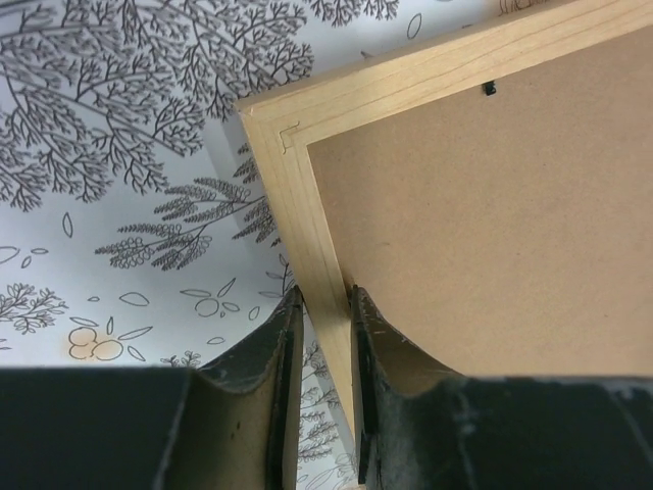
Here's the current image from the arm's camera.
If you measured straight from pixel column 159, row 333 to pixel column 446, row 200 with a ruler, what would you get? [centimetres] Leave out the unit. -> 11.7
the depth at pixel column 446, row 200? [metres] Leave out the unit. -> 0.153
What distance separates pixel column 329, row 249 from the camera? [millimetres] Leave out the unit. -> 138
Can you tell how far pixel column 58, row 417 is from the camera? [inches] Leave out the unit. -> 1.2
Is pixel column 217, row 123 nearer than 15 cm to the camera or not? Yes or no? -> yes
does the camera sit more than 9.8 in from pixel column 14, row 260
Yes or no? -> no
